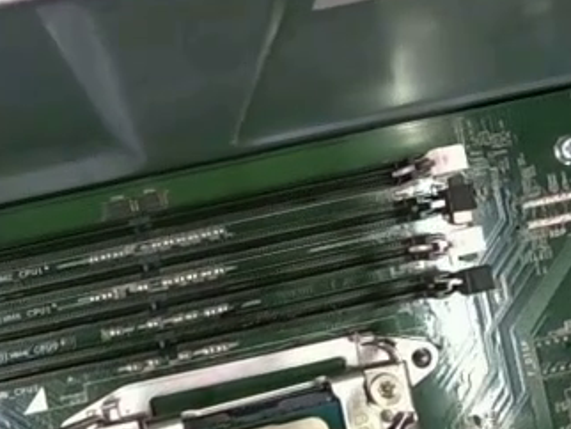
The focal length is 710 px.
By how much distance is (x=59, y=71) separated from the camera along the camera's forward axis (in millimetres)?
95

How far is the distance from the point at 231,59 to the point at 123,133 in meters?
0.042

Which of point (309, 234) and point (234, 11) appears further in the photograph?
point (309, 234)

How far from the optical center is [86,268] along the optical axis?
18.1 cm

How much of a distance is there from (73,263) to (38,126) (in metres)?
0.066

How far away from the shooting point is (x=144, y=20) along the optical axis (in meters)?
0.082

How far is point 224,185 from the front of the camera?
188 millimetres

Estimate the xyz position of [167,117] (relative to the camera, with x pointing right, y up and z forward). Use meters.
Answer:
(-0.023, 0.018, 0.135)

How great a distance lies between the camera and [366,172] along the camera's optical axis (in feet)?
0.631

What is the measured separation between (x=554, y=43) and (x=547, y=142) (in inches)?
2.42

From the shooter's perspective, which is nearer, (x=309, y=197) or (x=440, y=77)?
(x=440, y=77)

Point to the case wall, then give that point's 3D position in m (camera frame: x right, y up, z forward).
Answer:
(171, 54), at (-0.016, 0.022, 0.097)

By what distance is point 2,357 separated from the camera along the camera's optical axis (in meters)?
0.177

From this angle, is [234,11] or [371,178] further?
[371,178]

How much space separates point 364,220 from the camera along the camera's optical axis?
0.191 metres

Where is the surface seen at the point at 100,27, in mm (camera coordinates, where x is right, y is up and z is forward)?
(-22, 22, 82)

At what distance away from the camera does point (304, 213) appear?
7.46 inches

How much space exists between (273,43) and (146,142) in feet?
0.197
